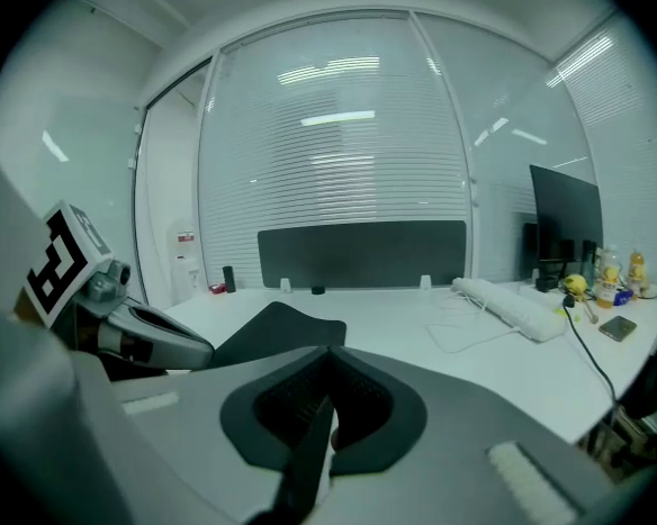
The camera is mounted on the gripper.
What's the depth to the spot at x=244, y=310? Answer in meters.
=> approx. 0.498 m
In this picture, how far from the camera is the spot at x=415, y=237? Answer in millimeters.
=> approx. 534 mm
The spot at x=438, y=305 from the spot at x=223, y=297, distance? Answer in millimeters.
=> approx. 771 mm
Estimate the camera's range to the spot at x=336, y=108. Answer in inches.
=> approx. 21.2 in
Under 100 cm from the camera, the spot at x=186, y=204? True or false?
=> false
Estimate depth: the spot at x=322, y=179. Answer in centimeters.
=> approx. 59.8 cm
